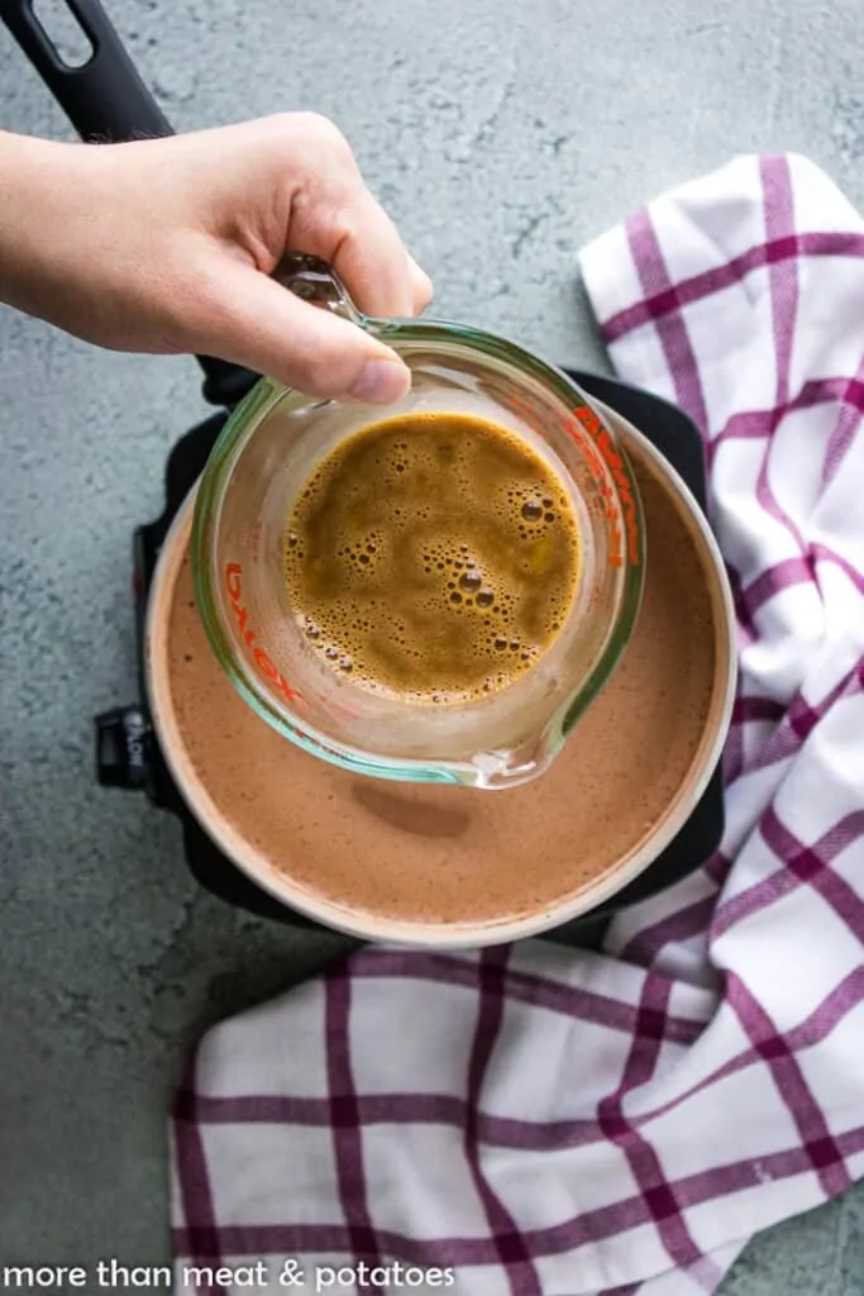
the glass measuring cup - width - 11.5 centimetres.
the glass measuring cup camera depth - 55.6 centimetres.
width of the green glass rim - 11.3 centimetres.
